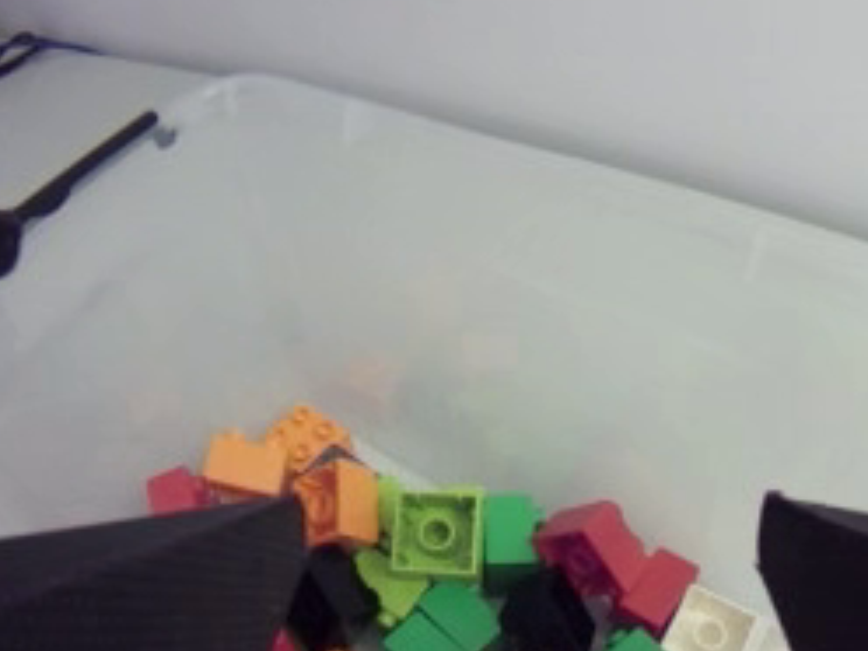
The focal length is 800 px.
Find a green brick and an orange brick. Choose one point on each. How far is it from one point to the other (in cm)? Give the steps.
Green brick: pixel (439, 512), depth ≈ 29.4 cm
Orange brick: pixel (243, 470), depth ≈ 29.7 cm
Gap across the image ≈ 8.1 cm
Depth gap = 29.7 - 29.4 = 0.3 cm
Total distance = √(gap across the image² + depth gap²) = √(8.1² + 0.3²) = 8.1 cm
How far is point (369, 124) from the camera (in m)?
0.256
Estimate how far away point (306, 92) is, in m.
0.269
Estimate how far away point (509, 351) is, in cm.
26.8
